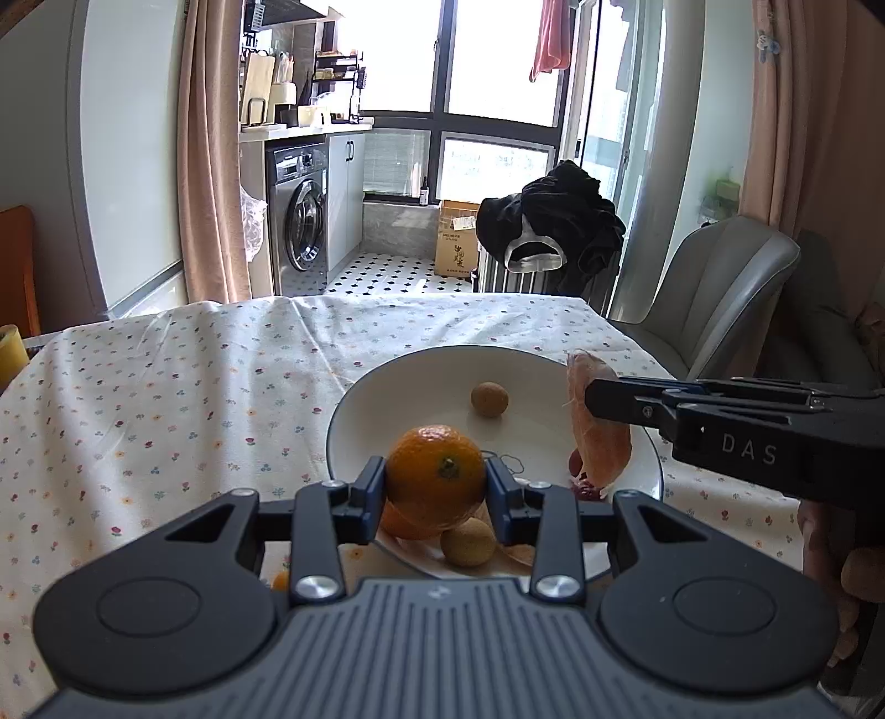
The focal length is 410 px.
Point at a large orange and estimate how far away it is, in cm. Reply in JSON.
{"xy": [435, 468], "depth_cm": 13.1}
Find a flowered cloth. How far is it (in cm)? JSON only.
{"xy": [127, 423], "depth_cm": 26.2}
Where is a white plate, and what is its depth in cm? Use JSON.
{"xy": [419, 387], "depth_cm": 29.8}
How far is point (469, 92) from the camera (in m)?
2.223
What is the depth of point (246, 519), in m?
0.078
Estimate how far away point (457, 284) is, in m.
2.402
